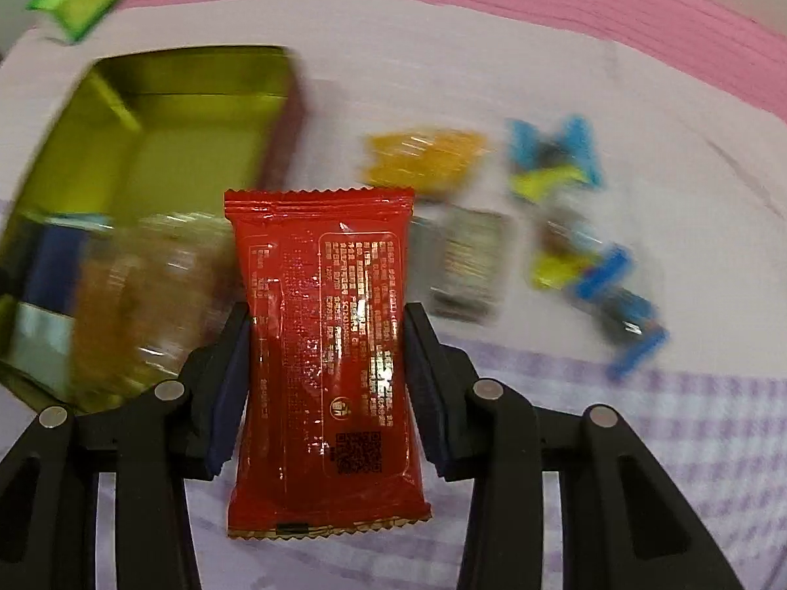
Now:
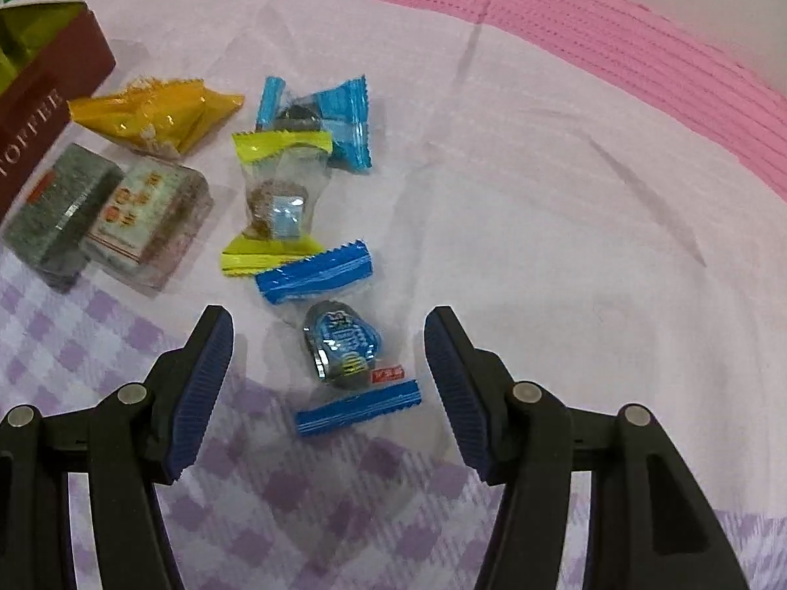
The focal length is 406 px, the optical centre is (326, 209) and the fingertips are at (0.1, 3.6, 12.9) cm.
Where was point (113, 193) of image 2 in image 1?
[440, 246]
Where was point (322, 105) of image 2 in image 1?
[568, 144]
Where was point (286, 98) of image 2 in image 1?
[538, 140]
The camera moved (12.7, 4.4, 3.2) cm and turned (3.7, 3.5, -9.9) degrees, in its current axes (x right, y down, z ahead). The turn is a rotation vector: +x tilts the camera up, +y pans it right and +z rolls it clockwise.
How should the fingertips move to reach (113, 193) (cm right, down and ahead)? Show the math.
Match in image 1: (440, 246)
Lens distortion: too large to triangulate
Depth by eye ~ 16.0 cm
Right of the camera ~ -9.3 cm
Down from the camera ~ -0.7 cm
From the fingertips = (right, down, depth) - fingertips = (-9.3, -0.7, 16.0) - (0.1, 3.6, 12.9) = (-9.4, -4.3, 3.1) cm
Between the fingers? no
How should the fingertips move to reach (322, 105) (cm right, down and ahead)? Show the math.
Match in image 1: (568, 144)
Lens distortion: too large to triangulate
Depth by eye ~ 17.2 cm
Right of the camera = (x - centre x) * depth / focal length = (322 - 326) * 17.2 / 406 = -0.2 cm
Down from the camera = (y - centre y) * depth / focal length = (105 - 209) * 17.2 / 406 = -4.4 cm
From the fingertips = (right, down, depth) - fingertips = (-0.2, -4.4, 17.2) - (0.1, 3.6, 12.9) = (-0.3, -8.0, 4.3) cm
Between the fingers? no
